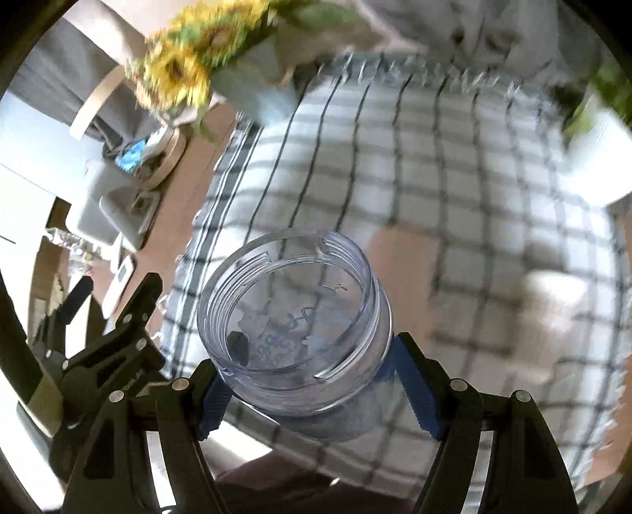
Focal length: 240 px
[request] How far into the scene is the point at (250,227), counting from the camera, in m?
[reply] Roughly 0.32 m.
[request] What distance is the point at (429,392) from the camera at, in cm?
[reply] The point at (429,392) sits about 7 cm away.
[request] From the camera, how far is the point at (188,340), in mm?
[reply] Maybe 311 mm.
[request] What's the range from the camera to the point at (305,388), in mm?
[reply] 84 mm, roughly.
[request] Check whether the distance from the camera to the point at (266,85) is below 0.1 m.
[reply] No
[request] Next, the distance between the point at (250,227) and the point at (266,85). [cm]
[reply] Roughly 22 cm.
